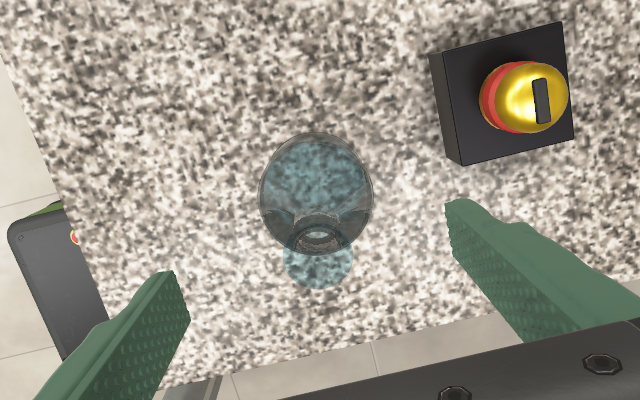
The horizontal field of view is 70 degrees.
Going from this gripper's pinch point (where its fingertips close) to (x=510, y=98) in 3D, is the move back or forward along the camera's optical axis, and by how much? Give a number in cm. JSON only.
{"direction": "forward", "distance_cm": 15.1}

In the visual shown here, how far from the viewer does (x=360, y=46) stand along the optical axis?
1.368 feet

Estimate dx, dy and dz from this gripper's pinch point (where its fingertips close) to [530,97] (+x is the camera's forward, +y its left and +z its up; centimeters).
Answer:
(14.8, -15.7, 10.1)

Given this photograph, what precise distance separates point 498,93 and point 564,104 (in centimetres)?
4.8

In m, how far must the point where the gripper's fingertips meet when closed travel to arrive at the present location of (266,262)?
0.29

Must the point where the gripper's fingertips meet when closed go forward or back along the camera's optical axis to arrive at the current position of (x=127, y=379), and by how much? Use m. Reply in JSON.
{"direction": "back", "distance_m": 0.054}

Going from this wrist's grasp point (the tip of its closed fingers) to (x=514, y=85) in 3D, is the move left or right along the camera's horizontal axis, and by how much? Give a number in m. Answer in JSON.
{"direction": "right", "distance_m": 0.145}

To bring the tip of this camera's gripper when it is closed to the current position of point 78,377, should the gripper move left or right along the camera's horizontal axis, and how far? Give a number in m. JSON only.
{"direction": "left", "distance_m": 0.060}

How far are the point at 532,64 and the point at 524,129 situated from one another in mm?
48

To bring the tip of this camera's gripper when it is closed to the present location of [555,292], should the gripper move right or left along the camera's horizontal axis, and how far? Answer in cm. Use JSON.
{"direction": "right", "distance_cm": 5.5}

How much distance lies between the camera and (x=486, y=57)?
0.37m

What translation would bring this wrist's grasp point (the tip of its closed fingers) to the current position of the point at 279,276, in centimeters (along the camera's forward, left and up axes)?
(29.0, 4.0, -5.4)

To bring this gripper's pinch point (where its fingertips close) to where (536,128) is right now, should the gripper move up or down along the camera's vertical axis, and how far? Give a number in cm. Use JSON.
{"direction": "up", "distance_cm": 8.0}

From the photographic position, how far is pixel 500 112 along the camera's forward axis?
0.35 m

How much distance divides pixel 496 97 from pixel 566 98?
4.9 centimetres

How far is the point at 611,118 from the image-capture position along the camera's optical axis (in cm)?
43.8

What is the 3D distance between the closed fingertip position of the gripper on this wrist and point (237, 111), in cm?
28.0

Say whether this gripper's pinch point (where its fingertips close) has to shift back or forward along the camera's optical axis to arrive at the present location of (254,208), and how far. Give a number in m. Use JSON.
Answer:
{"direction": "forward", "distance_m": 0.271}

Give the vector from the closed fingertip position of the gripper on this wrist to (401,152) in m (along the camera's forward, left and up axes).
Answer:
(0.259, -0.082, 0.072)

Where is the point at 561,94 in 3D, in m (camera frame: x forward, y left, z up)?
(0.332, -0.177, 0.077)
